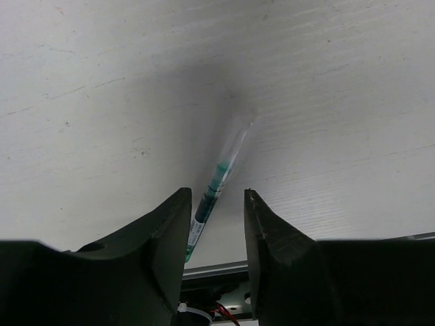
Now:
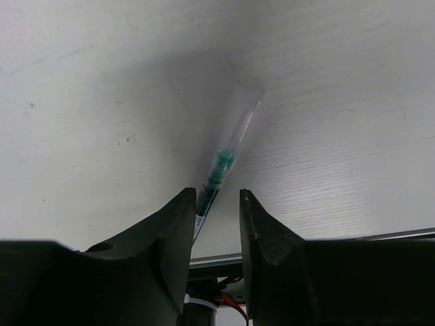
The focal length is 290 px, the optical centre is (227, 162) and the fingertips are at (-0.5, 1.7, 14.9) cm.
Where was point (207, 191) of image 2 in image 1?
[207, 199]
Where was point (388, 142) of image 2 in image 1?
[356, 157]
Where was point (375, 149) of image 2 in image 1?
[347, 163]
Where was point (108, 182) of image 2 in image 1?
[120, 191]
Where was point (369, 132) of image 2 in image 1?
[340, 149]
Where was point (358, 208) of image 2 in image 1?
[337, 217]
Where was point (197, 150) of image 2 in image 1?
[200, 162]
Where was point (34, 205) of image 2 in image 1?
[51, 213]
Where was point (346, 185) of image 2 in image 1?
[325, 195]
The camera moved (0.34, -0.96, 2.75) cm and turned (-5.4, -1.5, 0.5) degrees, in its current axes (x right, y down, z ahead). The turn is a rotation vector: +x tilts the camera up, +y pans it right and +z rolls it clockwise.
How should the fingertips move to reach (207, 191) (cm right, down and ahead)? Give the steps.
Same point in image 1: (207, 199)
Lens distortion: small
Without the rotation = (207, 199) rotated by (5.4, 1.5, -0.5) degrees = (215, 172)
Parallax in y = 172 − 191 = -19 px
Pixels from centre = 172 − 162 = 10 px
Depth = (focal length × move down − pixels from centre × move ahead) / parallax = (290 × (-0.96) − 10 × 2.75) / (-19) = (-278.4 − 27.5) / (-19) = -305.9 / (-19) = 16.1 cm
Right of the camera = (x − centre x) × depth / focal length = (207 − 227) × 16.1 / 290 = -1.1 cm
Down from the camera = (y − centre y) × depth / focal length = (191 − 162) × 16.1 / 290 = 1.6 cm
Offset = (right, down, depth) − fingertips = (-1.1, 1.6, 16.1) − (-0.5, 1.7, 14.9) = (-0.6, -0.1, 1.2) cm
Between the fingers? maybe
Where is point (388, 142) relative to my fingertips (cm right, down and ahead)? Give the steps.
Same point in image 1: (356, 157)
Lens distortion: small
Without the rotation = (356, 157) rotated by (5.4, 1.5, -0.5) degrees = (366, 128)
Parallax in x = 366 − 388 = -22 px
Pixels from centre = 366 − 227 = 139 px
Depth = (focal length × move right − pixels from centre × move ahead) / parallax = (290 × 0.34 − 139 × 2.75) / (-22) = (98.6 − 382.25) / (-22) = -283.65 / (-22) = 12.9 cm
Right of the camera = (x − centre x) × depth / focal length = (388 − 227) × 12.9 / 290 = 7.2 cm
Down from the camera = (y − centre y) × depth / focal length = (142 − 162) × 12.9 / 290 = -0.9 cm
Offset = (right, down, depth) − fingertips = (7.2, -0.9, 12.9) − (-0.5, 1.7, 14.9) = (7.7, -2.6, -2.0) cm
Between the fingers? no
